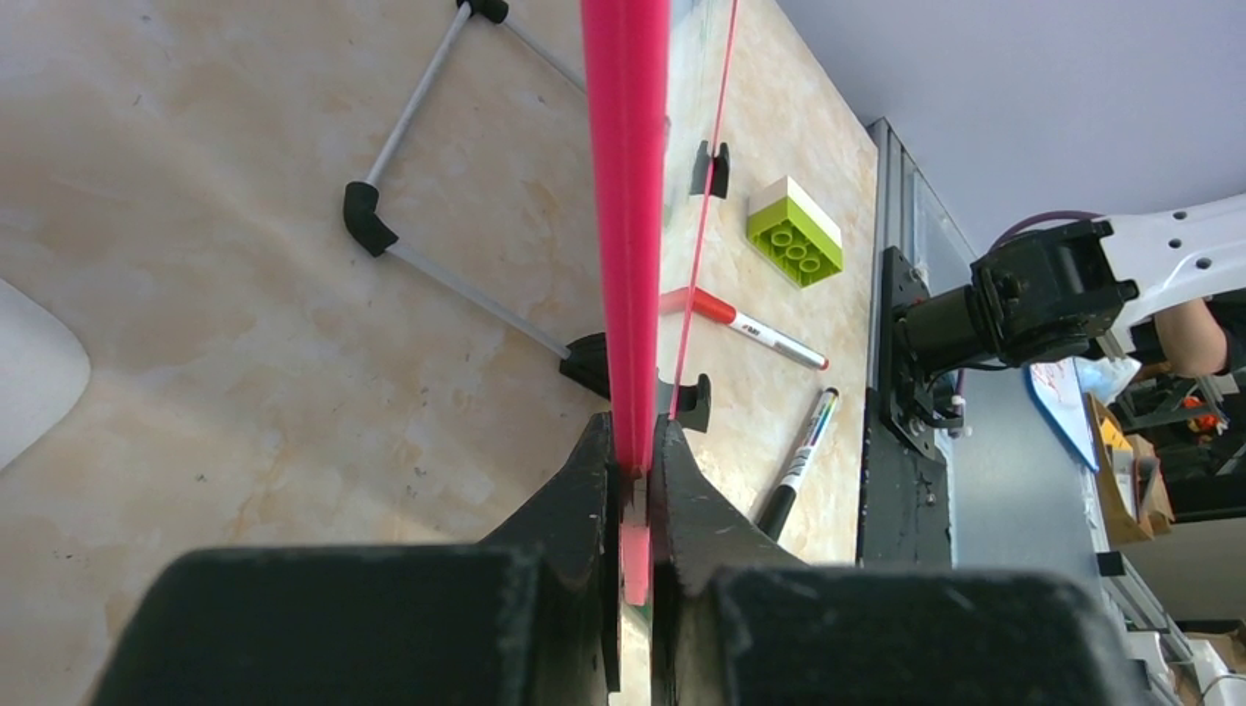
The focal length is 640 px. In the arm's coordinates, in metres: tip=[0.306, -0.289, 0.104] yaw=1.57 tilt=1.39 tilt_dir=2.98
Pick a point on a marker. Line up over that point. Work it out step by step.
Marker: pixel (785, 499)
Spot straight below the gripper: (449, 505)
Offset right in the picture ≈ 0.186 m
Offset up in the picture ≈ 0.031 m
Picture right, in the arm's axes = (cos(yaw), sin(yaw)) = (cos(1.57), sin(1.57)) = (0.001, 1.000)
Picture up, in the arm's axes = (-sin(yaw), cos(yaw)) = (-1.000, 0.001)
Move = offset right · picture right + offset up · picture up = 0.186 · (0.001, 1.000) + 0.031 · (-1.000, 0.001) = (-0.031, 0.186) m
Target = tip + move = (0.306, -0.289) + (-0.031, 0.186) = (0.275, -0.103) m
Length of the move = √((-0.031)² + 0.186²) = 0.189 m
Lined up to begin with (within 0.02 m)? 0.189 ≥ 0.02, so no
